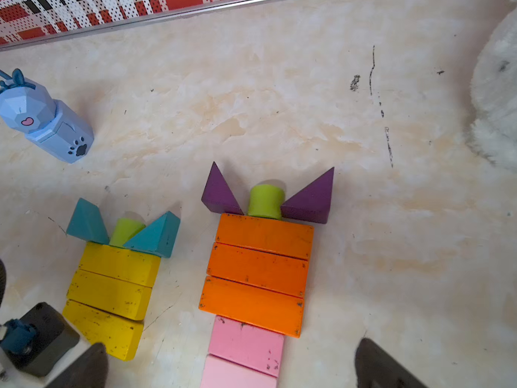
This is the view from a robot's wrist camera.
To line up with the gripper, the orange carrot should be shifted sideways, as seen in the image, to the left.
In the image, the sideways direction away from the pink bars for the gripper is left.
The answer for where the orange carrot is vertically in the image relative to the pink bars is up.
